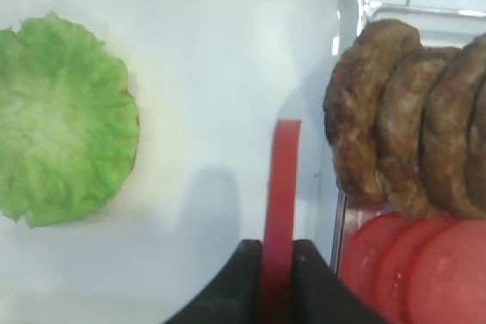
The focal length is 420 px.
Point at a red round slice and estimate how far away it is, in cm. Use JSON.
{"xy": [389, 276], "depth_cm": 22.3}
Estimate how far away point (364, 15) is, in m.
0.247
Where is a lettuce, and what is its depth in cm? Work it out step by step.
Location: (70, 125)
Endpoints: (69, 21), (69, 221)
Apparent size = 221 - 21 = 200 px
Physical size ~ 11.6 cm
Distance from the camera = focal length * physical size / apparent size = 420 * 11.6 / 200 = 24.4 cm
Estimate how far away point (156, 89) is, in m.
0.261
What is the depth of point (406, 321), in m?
0.226
